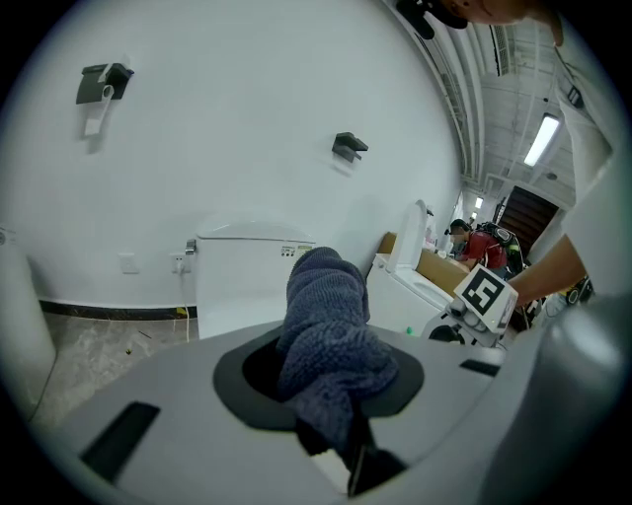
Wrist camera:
1. Find the depth of the point at [275, 142]. Roughly is fine.
about 54 centimeters
2. What distance is the point at [210, 234] from the camera at? Roughly is fine.
about 31 centimeters
3. What is the Euclidean distance between the point at [403, 201] and the point at [436, 295]? Roughly is fine.
about 93 centimeters
4. Distance of the point at [245, 276] from the lens? Roughly is fine.
about 40 centimeters
5. Please report the distance between the lens and the point at [272, 186]. Roughly is fine.
about 62 centimeters
6. Of the two, the point at [403, 201] and the point at [348, 205], which one is farther back?
the point at [403, 201]
7. distance from camera to the point at [436, 295]? Roughly is fine.
about 85 centimeters
